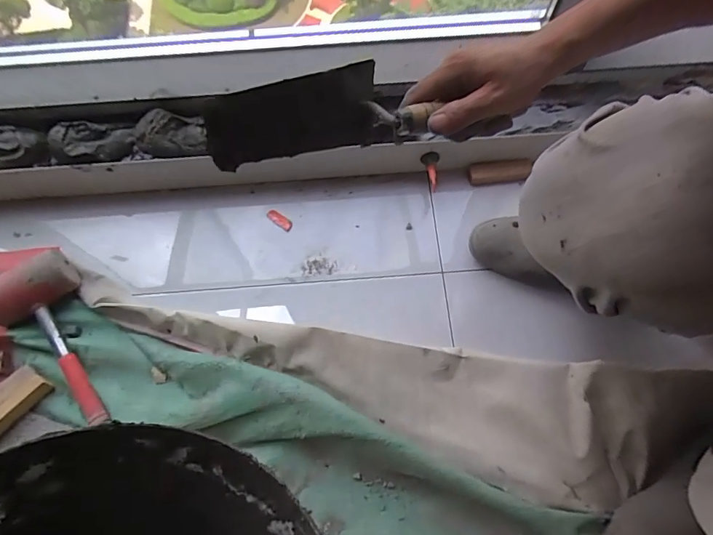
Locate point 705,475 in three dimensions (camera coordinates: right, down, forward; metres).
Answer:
(0.399, 0.238, 0.512)

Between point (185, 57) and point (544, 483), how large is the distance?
85.4 cm

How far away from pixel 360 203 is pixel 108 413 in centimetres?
50.7

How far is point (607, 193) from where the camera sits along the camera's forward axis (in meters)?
0.258

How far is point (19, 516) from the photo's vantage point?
14.59 inches

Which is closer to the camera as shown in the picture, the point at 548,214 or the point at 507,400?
the point at 548,214

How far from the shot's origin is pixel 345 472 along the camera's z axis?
61.3 cm

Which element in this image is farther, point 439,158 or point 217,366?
point 439,158

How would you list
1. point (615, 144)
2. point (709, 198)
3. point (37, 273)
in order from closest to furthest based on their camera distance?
point (709, 198), point (615, 144), point (37, 273)

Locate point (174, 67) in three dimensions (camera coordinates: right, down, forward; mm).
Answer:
(-316, -348, 777)

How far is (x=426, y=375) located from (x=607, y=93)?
599mm

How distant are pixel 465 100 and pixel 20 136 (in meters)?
0.718

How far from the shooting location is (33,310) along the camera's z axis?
0.677 m

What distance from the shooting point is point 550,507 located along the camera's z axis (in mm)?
575

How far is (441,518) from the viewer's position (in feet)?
1.925

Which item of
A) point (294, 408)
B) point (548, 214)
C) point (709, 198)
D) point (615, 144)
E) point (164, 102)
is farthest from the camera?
point (164, 102)

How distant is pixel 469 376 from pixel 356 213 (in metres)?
0.328

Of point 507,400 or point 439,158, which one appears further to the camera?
point 439,158

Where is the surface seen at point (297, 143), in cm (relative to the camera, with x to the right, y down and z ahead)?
(-5.9, -12.3, 44.6)

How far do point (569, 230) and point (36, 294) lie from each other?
729 millimetres

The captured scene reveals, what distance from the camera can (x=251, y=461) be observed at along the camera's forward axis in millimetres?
385

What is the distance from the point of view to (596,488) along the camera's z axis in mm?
586

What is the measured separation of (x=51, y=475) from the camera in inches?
14.70
